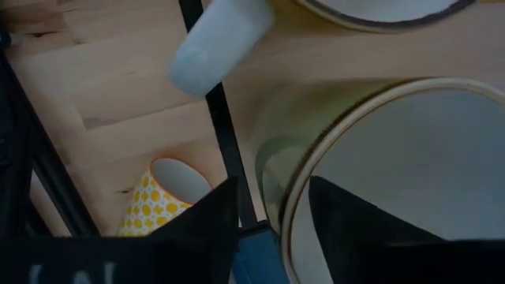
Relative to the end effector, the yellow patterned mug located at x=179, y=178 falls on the left.
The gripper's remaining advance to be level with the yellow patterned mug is 217 millimeters.
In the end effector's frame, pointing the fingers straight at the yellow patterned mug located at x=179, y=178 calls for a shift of 114 millimeters to the left and 109 millimeters down.
